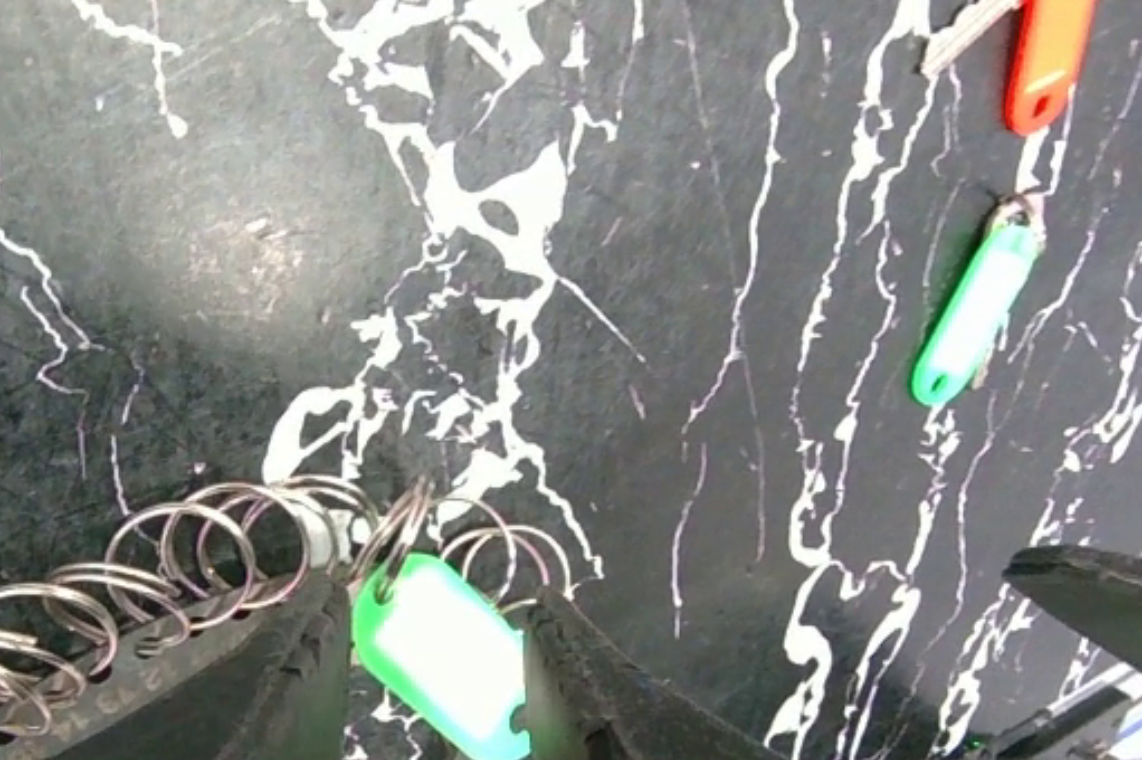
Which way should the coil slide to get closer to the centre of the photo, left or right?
right
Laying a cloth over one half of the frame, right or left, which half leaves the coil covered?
left
